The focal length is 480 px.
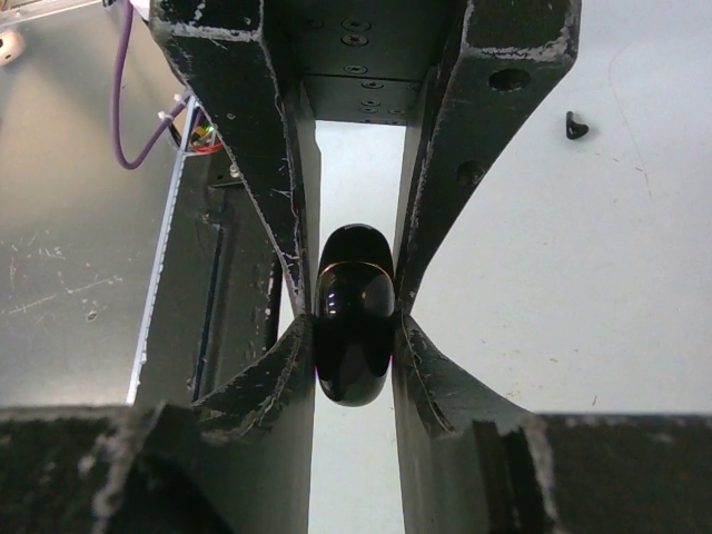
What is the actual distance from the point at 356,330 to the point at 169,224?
16.15 inches

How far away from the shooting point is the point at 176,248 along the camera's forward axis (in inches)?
18.54

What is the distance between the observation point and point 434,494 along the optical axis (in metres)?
0.07

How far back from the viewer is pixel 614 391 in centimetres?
32.9

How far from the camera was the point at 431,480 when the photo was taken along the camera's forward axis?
69mm

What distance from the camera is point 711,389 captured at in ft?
1.03

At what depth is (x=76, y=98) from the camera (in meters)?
0.61

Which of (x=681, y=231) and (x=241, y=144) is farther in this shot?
(x=681, y=231)

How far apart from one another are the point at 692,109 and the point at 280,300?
0.38 m

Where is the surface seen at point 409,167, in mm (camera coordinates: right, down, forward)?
(15, -27, 132)

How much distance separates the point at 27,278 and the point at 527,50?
22.53 inches

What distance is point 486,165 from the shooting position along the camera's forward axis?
0.12 meters

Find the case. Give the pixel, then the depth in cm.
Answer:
(354, 323), 12.8 cm

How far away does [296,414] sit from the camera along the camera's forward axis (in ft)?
0.29

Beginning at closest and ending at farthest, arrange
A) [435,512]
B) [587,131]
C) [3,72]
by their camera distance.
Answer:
[435,512] → [587,131] → [3,72]

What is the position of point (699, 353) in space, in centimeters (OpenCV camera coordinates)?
(23.6, 5.9, 32.5)

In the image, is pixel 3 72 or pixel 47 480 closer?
pixel 47 480

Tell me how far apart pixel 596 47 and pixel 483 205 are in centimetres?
19.5

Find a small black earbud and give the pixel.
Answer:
[574,127]
